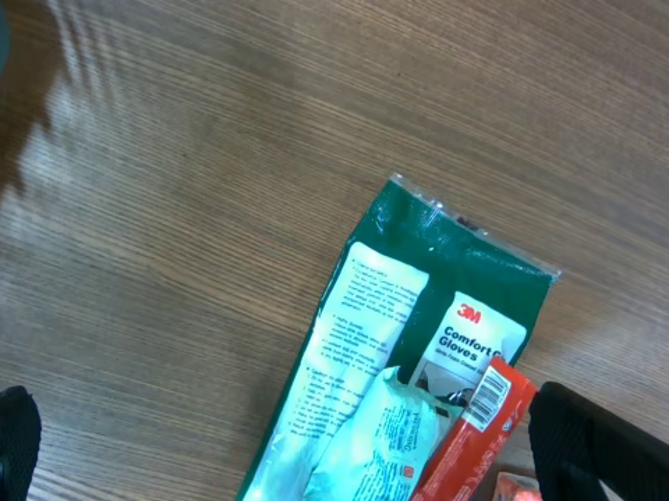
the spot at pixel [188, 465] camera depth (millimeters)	258
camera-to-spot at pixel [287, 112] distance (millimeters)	271
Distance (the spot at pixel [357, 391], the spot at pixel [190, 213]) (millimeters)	142
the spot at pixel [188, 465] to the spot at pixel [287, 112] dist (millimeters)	218
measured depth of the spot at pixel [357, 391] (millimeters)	264
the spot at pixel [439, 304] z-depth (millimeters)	279
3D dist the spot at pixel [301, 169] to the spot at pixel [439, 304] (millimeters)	116
